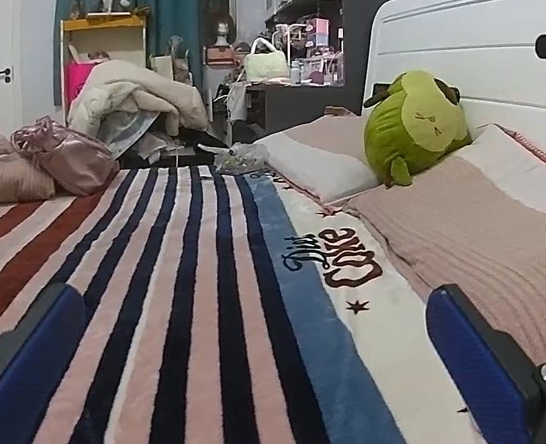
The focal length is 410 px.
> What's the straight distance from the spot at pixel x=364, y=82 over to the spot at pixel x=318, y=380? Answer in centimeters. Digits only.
141.3
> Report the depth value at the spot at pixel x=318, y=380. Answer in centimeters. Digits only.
41.0
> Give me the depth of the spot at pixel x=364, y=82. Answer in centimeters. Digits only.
157.1
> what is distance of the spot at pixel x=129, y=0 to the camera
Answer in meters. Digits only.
2.412
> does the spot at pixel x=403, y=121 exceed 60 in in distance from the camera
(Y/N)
N
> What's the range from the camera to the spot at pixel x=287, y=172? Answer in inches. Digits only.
45.4
